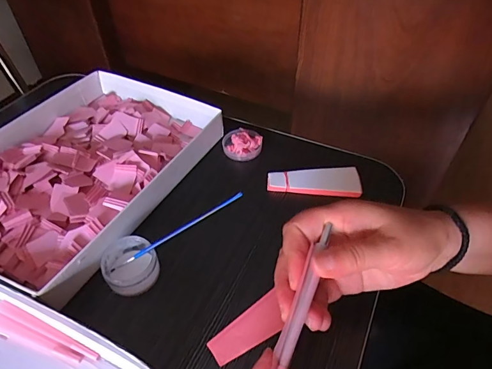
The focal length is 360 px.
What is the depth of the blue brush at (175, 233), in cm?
34.3
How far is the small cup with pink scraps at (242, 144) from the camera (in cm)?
48.5
